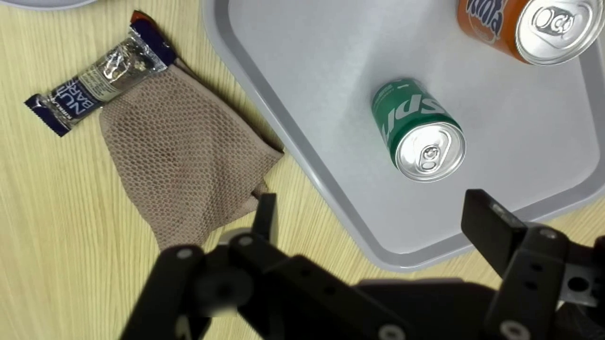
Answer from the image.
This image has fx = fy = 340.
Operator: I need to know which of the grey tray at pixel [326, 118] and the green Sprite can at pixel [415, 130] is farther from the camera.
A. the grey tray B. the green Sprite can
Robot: A. the grey tray
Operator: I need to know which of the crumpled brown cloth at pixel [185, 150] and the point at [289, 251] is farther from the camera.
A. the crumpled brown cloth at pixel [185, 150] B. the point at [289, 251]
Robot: B. the point at [289, 251]
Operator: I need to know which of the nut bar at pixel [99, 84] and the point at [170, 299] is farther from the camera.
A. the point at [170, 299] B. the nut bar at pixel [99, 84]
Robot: B. the nut bar at pixel [99, 84]
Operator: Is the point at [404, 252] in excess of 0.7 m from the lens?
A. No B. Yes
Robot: A. No
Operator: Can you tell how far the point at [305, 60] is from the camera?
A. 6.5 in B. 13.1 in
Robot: B. 13.1 in
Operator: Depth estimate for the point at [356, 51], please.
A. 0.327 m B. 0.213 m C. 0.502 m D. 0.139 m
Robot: A. 0.327 m
